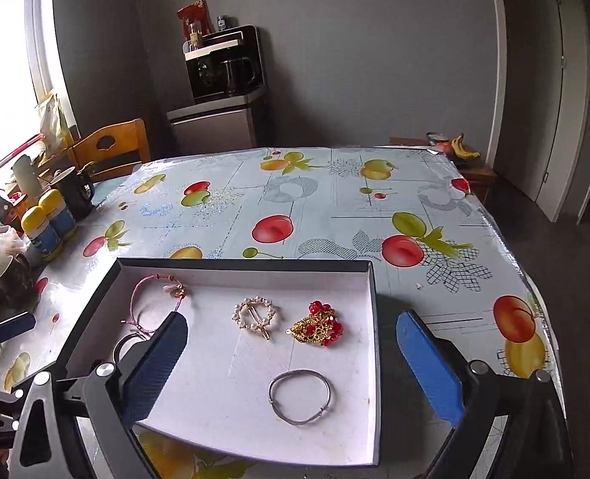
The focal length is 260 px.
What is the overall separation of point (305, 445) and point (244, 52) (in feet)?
4.578

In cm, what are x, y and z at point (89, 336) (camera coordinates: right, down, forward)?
(-22.7, 10.7, 20.9)

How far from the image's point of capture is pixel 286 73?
1.132 meters

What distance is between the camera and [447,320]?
8.19 inches

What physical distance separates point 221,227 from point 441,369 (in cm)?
33.7

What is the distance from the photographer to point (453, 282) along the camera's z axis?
0.785 ft

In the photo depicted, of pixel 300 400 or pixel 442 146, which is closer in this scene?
pixel 300 400

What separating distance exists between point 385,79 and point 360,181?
1.018 metres

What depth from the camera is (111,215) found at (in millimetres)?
446

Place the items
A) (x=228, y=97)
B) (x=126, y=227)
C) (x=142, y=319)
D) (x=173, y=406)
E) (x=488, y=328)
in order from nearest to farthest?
(x=173, y=406)
(x=488, y=328)
(x=142, y=319)
(x=126, y=227)
(x=228, y=97)

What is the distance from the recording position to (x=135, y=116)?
1.126 meters

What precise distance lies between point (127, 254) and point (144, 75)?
4.571ft

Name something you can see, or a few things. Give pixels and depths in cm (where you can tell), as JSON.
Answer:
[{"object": "pearl ring clip", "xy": [257, 313]}, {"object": "pink cord bracelet", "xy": [140, 303]}, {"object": "silver ring bracelet", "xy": [300, 396]}, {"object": "coffee machine", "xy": [224, 65], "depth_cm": 100.4}, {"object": "white floor", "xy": [371, 346]}]

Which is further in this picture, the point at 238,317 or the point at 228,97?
the point at 228,97

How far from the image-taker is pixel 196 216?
1.294ft

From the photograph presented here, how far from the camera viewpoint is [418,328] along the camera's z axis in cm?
8.8

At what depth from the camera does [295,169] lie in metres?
0.475

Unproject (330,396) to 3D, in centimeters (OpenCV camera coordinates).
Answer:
(2.8, 11.9, 17.2)
